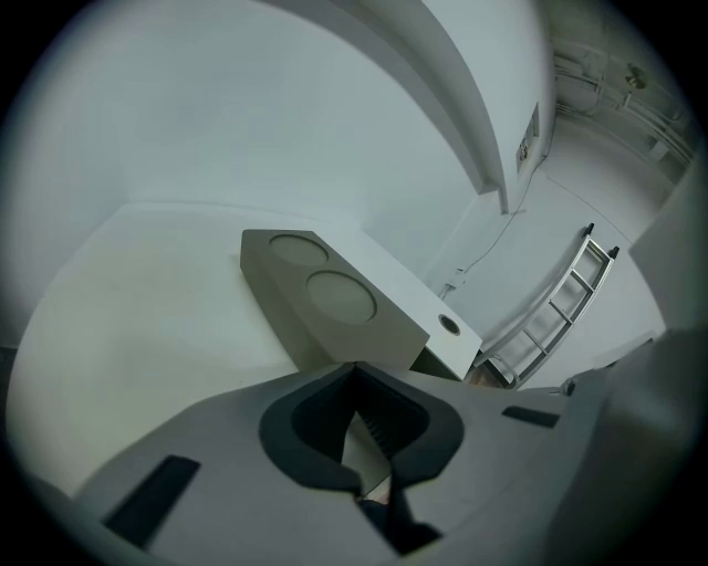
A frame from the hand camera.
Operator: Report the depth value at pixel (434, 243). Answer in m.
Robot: 1.208 metres
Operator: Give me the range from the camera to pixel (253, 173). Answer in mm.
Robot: 369 millimetres
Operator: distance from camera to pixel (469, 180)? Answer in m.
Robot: 0.894 metres
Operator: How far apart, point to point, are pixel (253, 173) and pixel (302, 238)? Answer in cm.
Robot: 32.8 centimetres
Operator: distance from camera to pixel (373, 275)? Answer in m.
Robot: 0.416 metres
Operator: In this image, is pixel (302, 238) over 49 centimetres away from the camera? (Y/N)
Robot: N
